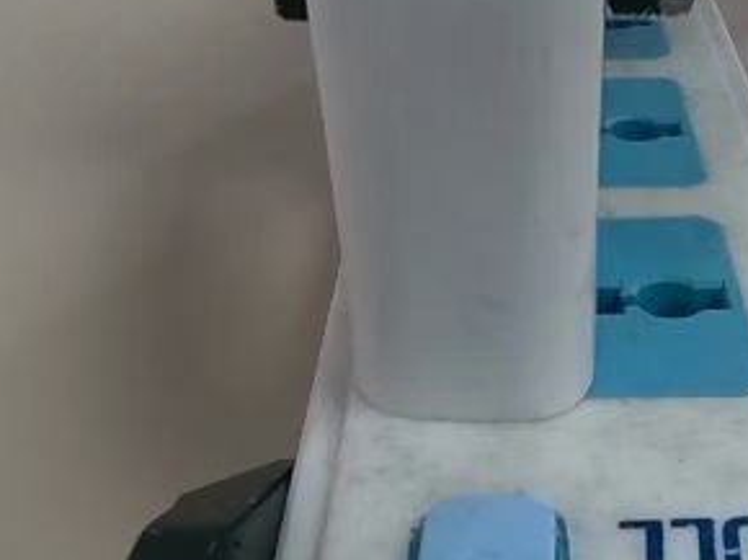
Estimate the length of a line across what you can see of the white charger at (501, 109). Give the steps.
Real span ≈ 2.1 cm
Endpoints: (323, 109), (599, 109)
Span in the image = 599 - 323 = 276 px
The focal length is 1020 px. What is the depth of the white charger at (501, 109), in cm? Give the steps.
Depth = focal length · real span / span in the image = 1020 · 2.1 / 276 = 7.8 cm
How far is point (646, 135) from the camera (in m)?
0.145
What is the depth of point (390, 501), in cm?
8.6
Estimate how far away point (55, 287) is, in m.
0.167
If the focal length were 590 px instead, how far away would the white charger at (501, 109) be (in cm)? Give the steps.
Depth = focal length · real span / span in the image = 590 · 2.1 / 276 = 4.5 cm
